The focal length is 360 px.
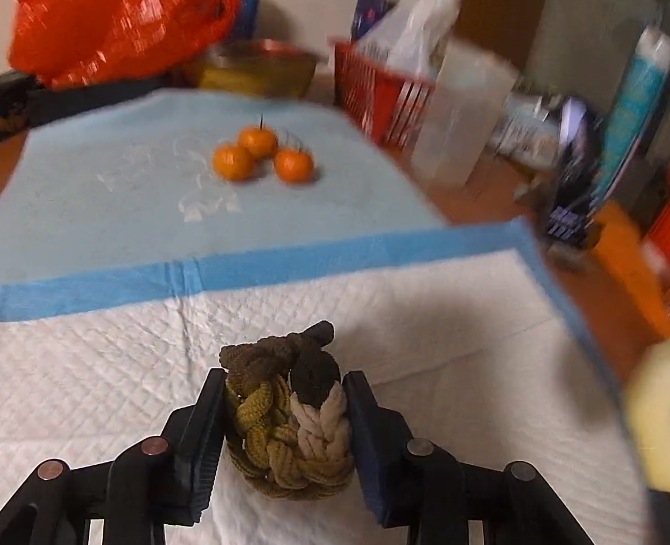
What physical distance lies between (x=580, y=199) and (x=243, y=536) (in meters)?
0.41

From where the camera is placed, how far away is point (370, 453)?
3.17 inches

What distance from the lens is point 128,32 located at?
272mm

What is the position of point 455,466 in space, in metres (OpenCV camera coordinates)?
(0.030, 0.044, 0.071)

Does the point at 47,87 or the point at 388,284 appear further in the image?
the point at 47,87

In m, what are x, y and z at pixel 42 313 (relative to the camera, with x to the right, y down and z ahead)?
(-0.165, 0.021, 0.151)

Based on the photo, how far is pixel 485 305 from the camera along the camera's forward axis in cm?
24.2

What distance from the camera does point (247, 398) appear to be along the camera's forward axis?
3.85 inches

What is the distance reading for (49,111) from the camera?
0.880 feet

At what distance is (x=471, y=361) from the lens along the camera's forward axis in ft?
0.67

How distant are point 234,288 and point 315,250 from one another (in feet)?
0.21

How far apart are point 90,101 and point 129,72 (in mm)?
54

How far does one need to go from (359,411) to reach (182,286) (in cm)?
13.9

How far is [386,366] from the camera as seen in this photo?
18.7cm

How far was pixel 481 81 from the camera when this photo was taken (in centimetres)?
26.9

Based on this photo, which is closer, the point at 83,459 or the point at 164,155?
the point at 83,459

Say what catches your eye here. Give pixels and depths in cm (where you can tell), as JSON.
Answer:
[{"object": "knotted rope ball", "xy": [289, 422]}, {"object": "metal bowl", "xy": [255, 67], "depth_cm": 33.9}, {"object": "light blue mat", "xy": [105, 202], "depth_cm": 22.9}, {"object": "red basket", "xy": [376, 93], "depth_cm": 35.3}, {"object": "white plastic bag", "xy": [411, 29], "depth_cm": 35.5}, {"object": "big orange bag", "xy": [116, 6]}]

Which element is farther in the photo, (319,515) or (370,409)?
(319,515)
